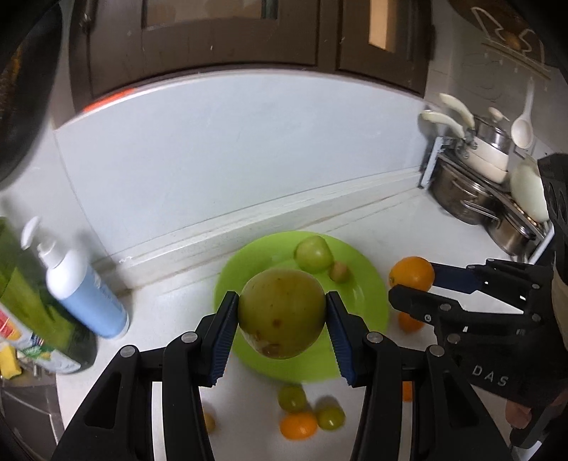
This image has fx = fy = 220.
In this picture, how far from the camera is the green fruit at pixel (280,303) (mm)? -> Around 99mm.
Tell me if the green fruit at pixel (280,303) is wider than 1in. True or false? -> True.
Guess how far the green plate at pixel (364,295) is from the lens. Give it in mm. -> Around 269mm.
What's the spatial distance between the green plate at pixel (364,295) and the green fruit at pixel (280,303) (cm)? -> Around 20.7cm.
